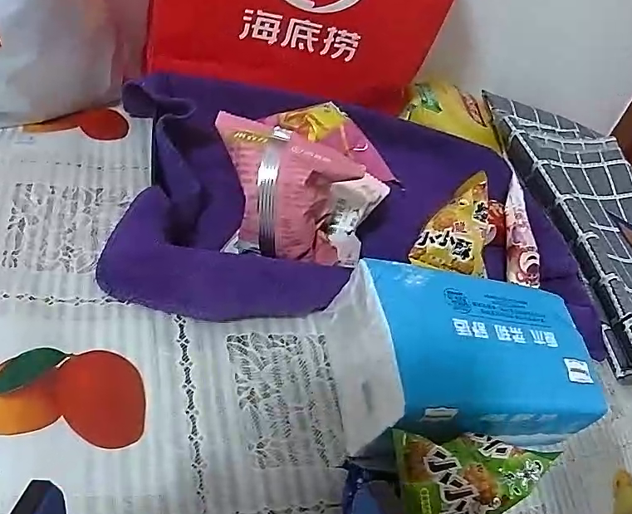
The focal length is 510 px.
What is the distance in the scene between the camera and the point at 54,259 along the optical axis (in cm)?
25.9

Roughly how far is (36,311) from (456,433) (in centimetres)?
21.6

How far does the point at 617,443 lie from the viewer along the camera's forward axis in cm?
32.6

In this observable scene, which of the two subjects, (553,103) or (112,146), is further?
(553,103)

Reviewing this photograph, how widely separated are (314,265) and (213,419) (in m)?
0.096

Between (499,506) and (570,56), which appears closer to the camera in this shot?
(499,506)

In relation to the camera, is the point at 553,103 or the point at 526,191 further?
the point at 553,103

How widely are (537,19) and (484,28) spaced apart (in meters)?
0.081

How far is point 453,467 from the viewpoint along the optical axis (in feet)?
0.662

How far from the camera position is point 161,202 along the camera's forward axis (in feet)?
0.863

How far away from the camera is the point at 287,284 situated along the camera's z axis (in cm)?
26.5

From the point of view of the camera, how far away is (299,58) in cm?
39.7

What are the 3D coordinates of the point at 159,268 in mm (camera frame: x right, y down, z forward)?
(-76, 5, 245)

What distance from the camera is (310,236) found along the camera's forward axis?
269 mm

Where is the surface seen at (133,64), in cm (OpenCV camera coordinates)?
(-14.4, -17.0, 39.5)

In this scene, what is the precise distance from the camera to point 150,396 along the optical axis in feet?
0.731

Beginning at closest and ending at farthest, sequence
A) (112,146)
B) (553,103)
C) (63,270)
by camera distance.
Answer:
(63,270) → (112,146) → (553,103)

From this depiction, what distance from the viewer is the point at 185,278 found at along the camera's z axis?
248 millimetres

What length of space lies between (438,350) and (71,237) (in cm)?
21.0

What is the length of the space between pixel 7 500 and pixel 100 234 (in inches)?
6.50

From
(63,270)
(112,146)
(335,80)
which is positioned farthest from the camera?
(335,80)

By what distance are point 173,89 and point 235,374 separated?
239 mm

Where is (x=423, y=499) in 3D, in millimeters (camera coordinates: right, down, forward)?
(49, 99, 196)
